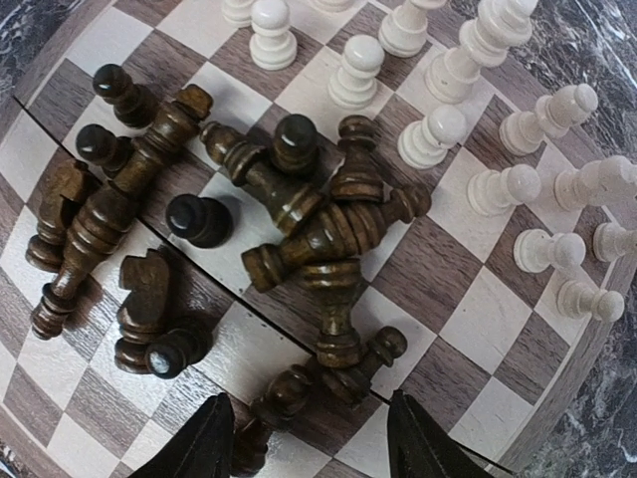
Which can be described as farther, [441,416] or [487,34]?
[441,416]

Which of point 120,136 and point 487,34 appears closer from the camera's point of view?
point 487,34

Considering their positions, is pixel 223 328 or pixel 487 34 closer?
pixel 487 34

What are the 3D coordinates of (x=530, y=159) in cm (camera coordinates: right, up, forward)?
(8.7, 3.1, 11.2)

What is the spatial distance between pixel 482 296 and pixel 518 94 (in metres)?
0.083

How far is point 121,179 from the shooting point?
0.091m

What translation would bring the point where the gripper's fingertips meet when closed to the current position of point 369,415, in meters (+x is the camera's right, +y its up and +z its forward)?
(0.021, -0.009, 0.013)

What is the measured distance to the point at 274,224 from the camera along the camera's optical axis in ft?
0.319

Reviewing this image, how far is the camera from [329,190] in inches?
3.85

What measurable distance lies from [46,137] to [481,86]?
0.568 feet

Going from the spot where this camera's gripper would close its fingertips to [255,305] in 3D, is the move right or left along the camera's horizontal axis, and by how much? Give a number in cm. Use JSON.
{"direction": "left", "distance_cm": 1.7}

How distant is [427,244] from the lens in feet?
0.357

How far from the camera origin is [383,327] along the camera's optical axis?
10.2 centimetres

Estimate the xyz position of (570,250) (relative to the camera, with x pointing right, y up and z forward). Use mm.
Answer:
(81, -3, 84)

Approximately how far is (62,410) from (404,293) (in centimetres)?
14.3

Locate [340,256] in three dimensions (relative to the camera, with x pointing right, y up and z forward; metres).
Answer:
(0.009, -0.005, 0.094)

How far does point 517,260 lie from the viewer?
0.355 feet

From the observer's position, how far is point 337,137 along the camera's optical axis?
0.109 meters

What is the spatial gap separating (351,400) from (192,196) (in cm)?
7.1

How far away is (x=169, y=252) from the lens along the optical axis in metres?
0.105

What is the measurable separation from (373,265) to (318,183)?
3.1 centimetres

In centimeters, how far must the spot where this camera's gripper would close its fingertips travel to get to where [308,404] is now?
1.3

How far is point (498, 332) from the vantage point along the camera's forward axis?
109 millimetres

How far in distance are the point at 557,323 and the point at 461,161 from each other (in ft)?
0.254

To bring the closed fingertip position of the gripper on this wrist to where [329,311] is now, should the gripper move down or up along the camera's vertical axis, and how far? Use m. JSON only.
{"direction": "up", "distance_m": 0.032}
